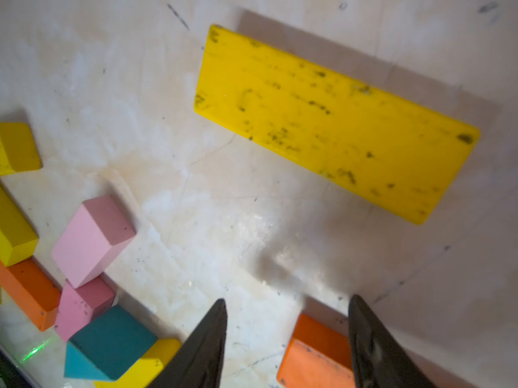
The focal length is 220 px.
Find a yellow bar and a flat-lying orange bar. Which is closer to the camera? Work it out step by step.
Yellow bar: at (335, 123), depth ~ 7.1 cm
Flat-lying orange bar: at (315, 352), depth ~ 9.3 cm
Depths: 7.1 < 9.3
Closer to the camera: yellow bar
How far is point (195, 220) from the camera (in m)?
0.12
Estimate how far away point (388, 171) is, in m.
0.07
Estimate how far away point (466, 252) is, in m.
0.08
